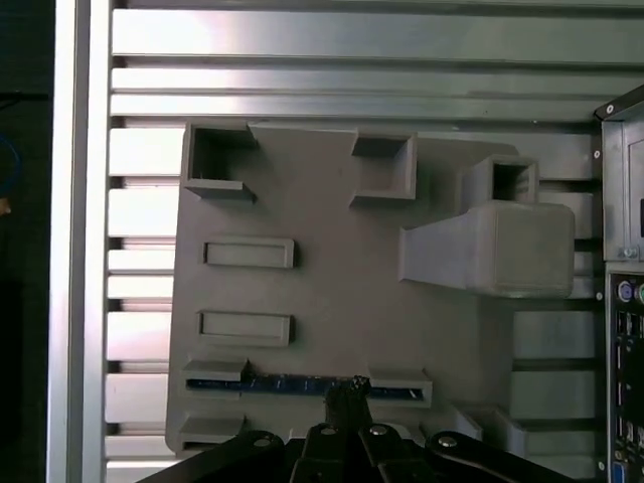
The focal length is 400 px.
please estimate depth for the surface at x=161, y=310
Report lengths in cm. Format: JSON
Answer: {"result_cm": 25.5}
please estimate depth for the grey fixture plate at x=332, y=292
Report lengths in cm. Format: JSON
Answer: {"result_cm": 25.0}
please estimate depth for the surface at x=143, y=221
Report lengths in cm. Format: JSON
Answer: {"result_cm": 25.5}
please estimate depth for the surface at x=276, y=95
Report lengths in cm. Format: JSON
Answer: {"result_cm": 25.9}
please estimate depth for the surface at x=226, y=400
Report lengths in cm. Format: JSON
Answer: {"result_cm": 24.7}
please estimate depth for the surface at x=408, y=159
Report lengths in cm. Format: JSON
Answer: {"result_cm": 21.7}
